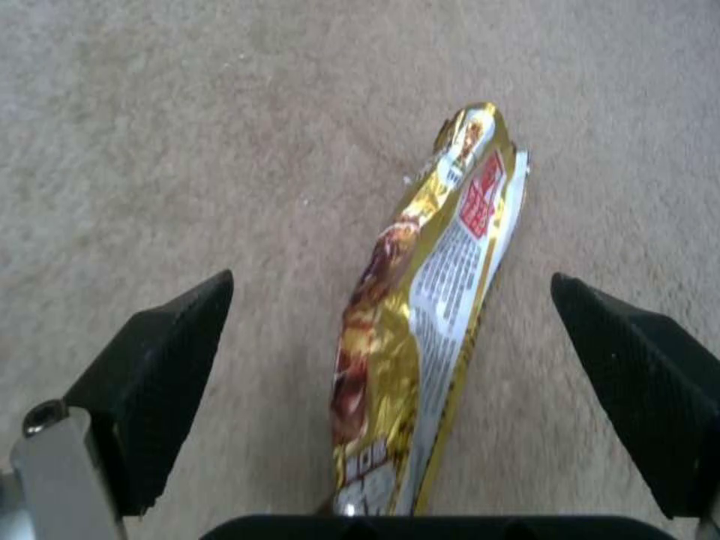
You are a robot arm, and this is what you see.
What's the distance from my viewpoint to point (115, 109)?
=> Point (115, 109) is at a depth of 0.202 m.
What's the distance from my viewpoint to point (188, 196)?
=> Point (188, 196) is at a depth of 0.186 m.
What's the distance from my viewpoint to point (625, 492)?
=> Point (625, 492) is at a depth of 0.153 m.
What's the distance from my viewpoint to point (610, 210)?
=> Point (610, 210) is at a depth of 0.208 m.
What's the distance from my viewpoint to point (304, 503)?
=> Point (304, 503) is at a depth of 0.142 m.
